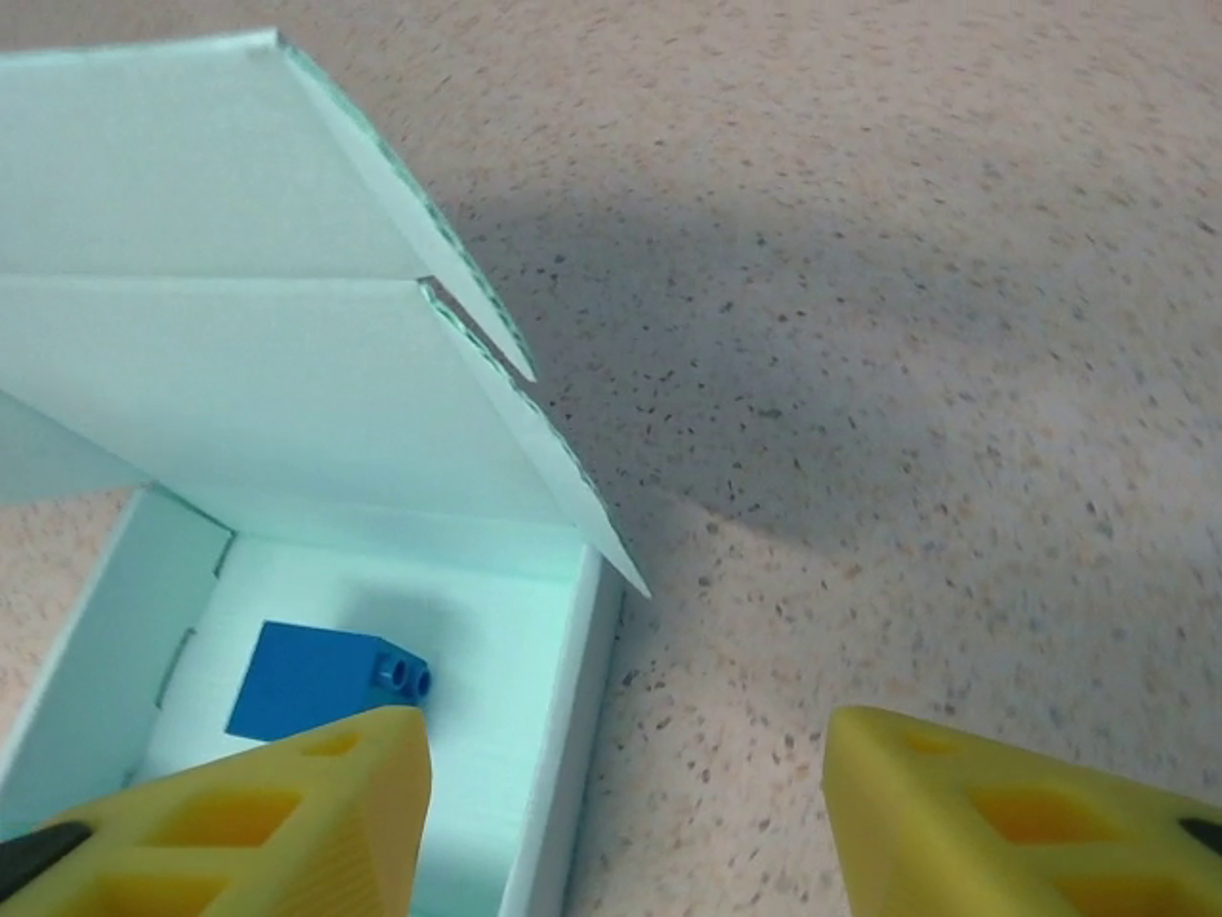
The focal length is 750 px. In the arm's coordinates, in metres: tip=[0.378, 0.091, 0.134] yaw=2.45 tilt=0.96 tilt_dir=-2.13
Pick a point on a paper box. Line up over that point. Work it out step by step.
Paper box: at (231, 339)
Where the gripper would land: (705, 806)
Offset right in the image ~ -0.072 m
Offset up in the image ~ 0.071 m
Image right, in the arm's axes = (cos(yaw), sin(yaw)) = (cos(2.45), sin(2.45)) = (-0.770, 0.638)
Image up, in the arm's axes = (-sin(yaw), cos(yaw)) = (-0.638, -0.770)
Move = offset right * image right + offset up * image up = -0.072 * (-0.770, 0.638) + 0.071 * (-0.638, -0.770) = (0.010, -0.101) m
Goal = tip + move = (0.378, 0.091) + (0.010, -0.101) = (0.388, -0.010) m
Length of the move = sqrt(0.010**2 + (-0.101)**2) = 0.101 m
Already lined up (within 0.02 m)? 0.101 >= 0.02, so no
